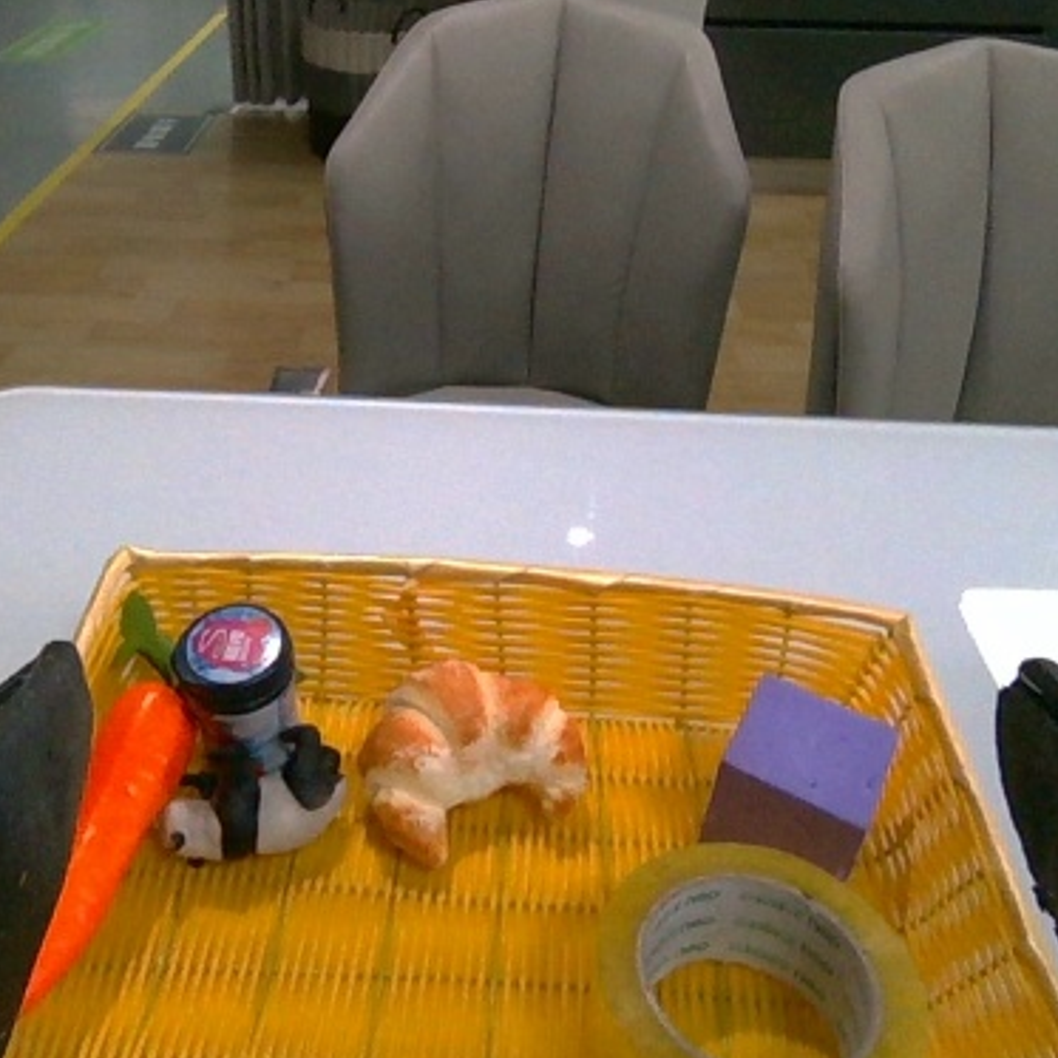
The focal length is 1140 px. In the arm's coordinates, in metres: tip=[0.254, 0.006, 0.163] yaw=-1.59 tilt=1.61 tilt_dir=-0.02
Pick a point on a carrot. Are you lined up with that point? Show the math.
Carrot: pixel (137, 761)
Spot straight below the gripper: below the image
Gap right in the image: about -0.116 m
Gap up in the image: about 0.260 m
Image right, in the arm's axes = (cos(yaw), sin(yaw)) = (cos(-1.59), sin(-1.59)) = (-0.019, -1.000)
Image up, in the arm's axes = (-sin(yaw), cos(yaw)) = (1.000, -0.019)
Move = gap right * image right + gap up * image up = -0.116 * (-0.019, -1.000) + 0.260 * (1.000, -0.019) = (0.262, 0.111) m
Goal = tip + move = (0.254, 0.006) + (0.262, 0.111) = (0.516, 0.117) m
Length of the move = sqrt(0.262^2 + 0.111^2) = 0.285 m
Lined up (within 0.02 m)? 0.285 >= 0.02, so no
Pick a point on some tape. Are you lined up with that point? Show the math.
Tape: pixel (710, 903)
Spot straight below the gripper: below the image
Gap right in the image: about 0.104 m
Gap up in the image: about 0.211 m
Image right, in the arm's axes = (cos(yaw), sin(yaw)) = (cos(-1.59), sin(-1.59)) = (-0.019, -1.000)
Image up, in the arm's axes = (-sin(yaw), cos(yaw)) = (1.000, -0.019)
Move = gap right * image right + gap up * image up = 0.104 * (-0.019, -1.000) + 0.211 * (1.000, -0.019) = (0.209, -0.108) m
Goal = tip + move = (0.254, 0.006) + (0.209, -0.108) = (0.463, -0.102) m
Length of the move = sqrt(0.209^2 + (-0.108)^2) = 0.235 m
Lined up (within 0.02 m)? 0.235 >= 0.02, so no
